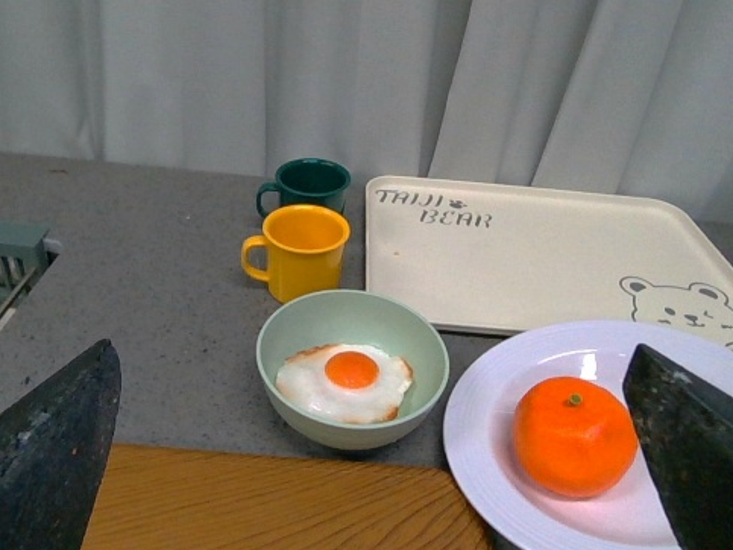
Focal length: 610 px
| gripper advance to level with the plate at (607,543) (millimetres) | 142 |
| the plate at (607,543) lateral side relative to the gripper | right |
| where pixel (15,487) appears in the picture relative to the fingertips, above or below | below |
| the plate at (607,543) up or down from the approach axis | down |
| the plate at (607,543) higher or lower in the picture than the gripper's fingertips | lower |
